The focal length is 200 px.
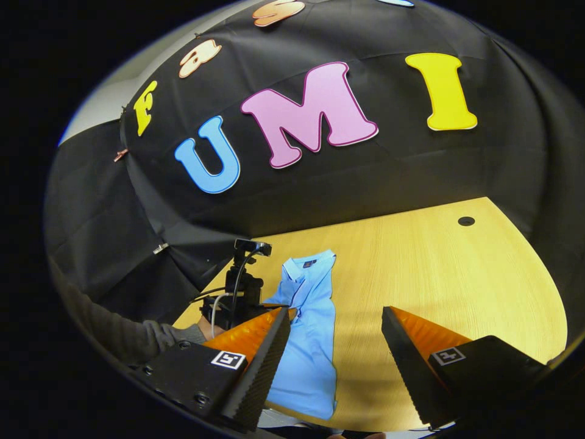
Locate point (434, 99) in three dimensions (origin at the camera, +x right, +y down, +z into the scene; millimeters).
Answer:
(357, -387, 329)

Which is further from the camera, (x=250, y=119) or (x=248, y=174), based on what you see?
(x=248, y=174)

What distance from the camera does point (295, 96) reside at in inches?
18.66

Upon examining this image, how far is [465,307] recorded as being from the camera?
0.198m

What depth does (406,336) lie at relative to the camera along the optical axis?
0.270 ft

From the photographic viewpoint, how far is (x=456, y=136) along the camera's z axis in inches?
14.24

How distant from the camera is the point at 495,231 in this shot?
0.927 ft

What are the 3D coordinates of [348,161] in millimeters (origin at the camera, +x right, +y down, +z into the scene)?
(165, -200, 553)

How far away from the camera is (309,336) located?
31.3 centimetres

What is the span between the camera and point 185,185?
0.794m

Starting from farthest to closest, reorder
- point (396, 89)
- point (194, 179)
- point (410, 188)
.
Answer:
1. point (194, 179)
2. point (410, 188)
3. point (396, 89)

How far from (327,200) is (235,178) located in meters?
0.359

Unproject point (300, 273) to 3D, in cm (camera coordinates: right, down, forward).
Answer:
(1.9, 17.3, 53.5)

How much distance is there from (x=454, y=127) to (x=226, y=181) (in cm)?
80.9

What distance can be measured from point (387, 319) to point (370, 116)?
0.547 metres

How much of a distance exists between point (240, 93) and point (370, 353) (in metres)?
0.828

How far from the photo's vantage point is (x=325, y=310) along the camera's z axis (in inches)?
14.41

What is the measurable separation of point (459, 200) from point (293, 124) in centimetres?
61.0

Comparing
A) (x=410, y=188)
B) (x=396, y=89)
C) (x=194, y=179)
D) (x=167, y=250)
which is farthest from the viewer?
(x=167, y=250)

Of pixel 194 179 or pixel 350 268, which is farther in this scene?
pixel 194 179

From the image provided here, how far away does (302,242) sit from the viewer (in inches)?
28.61

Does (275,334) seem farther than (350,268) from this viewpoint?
No

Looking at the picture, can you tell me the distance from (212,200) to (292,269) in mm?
501
